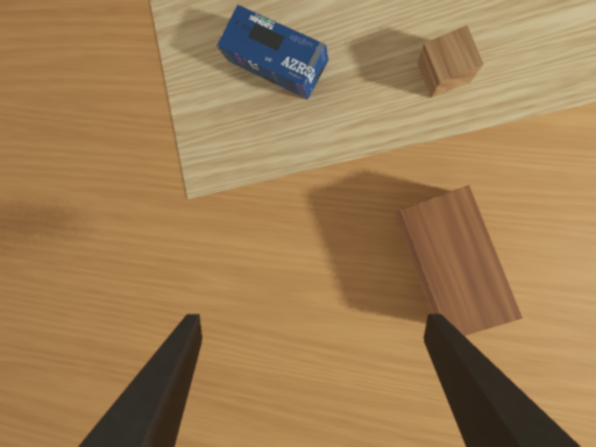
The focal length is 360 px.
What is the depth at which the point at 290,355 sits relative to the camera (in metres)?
0.256

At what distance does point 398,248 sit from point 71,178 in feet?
0.845

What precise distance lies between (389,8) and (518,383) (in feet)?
0.865

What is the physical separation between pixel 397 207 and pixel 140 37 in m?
0.235

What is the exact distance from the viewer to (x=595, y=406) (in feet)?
0.737

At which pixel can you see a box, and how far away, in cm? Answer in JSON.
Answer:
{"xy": [274, 51], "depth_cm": 23.8}

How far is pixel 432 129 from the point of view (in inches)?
9.59

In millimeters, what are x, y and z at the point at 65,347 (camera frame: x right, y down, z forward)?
(-183, 98, 285)

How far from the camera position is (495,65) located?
238mm

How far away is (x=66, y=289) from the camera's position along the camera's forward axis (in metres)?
0.286

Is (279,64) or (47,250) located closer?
(279,64)

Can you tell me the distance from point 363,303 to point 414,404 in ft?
0.244

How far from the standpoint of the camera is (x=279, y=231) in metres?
0.260

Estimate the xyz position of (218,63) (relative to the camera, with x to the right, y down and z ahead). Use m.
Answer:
(-0.059, -0.119, 0.269)

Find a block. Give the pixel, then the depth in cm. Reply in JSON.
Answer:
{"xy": [458, 262], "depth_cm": 20.8}

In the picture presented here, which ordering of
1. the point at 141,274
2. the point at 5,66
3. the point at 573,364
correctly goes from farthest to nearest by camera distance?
the point at 5,66
the point at 141,274
the point at 573,364

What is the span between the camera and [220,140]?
26.8 centimetres

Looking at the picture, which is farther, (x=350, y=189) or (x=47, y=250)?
(x=47, y=250)

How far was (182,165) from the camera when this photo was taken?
0.272 meters
